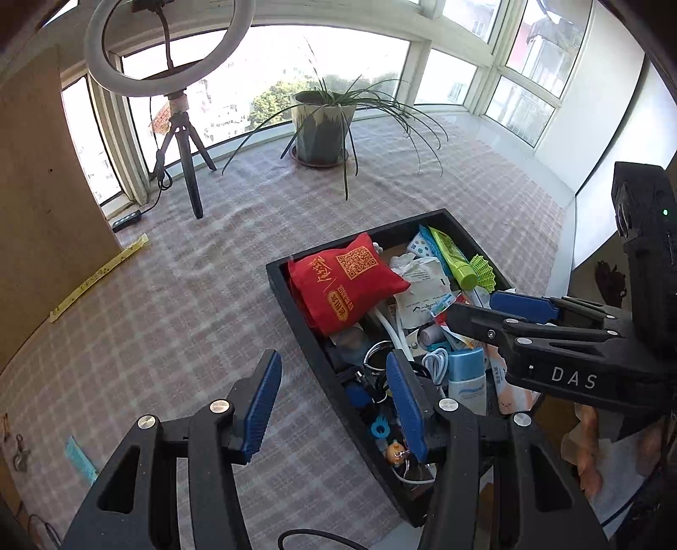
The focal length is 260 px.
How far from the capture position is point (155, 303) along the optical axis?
29.5 centimetres

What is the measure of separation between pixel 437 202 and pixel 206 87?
56.7 centimetres

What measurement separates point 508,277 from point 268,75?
686mm

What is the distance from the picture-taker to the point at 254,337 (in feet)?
0.965

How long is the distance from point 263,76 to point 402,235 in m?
0.507

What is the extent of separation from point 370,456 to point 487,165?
2.745ft

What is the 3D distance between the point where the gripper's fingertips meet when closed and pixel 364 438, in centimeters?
13.5

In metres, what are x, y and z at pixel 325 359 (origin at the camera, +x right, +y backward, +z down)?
(-0.010, -0.249, 0.069)

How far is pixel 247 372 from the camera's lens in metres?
0.271

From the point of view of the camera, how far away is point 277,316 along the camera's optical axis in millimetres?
313

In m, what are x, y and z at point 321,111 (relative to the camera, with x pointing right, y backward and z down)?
(-0.027, -0.393, -0.325)

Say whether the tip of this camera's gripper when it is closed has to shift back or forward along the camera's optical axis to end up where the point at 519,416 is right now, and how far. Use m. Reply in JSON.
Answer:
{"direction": "back", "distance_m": 0.068}

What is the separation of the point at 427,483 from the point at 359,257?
0.259 m

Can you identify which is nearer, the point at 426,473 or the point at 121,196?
the point at 426,473

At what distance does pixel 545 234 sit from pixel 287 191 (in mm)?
647

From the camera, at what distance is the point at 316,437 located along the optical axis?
0.244m

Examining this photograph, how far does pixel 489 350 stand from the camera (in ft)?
0.868

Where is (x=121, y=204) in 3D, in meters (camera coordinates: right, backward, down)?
(-0.445, -0.378, -0.175)

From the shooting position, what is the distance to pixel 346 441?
245 mm

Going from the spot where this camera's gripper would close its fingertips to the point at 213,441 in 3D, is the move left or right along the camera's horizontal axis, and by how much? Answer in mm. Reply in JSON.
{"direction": "left", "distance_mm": 35}

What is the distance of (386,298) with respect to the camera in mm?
280

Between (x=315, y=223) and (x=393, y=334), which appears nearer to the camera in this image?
(x=393, y=334)

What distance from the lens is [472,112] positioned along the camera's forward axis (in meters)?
1.088

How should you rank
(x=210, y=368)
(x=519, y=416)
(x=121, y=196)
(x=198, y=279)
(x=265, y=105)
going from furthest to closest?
(x=265, y=105) > (x=121, y=196) > (x=198, y=279) > (x=210, y=368) > (x=519, y=416)

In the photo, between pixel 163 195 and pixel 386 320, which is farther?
pixel 163 195

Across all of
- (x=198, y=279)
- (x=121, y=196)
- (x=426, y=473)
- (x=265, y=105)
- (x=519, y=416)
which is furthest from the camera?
(x=265, y=105)

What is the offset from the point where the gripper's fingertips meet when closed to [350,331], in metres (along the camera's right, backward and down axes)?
(0.016, -0.143, 0.010)
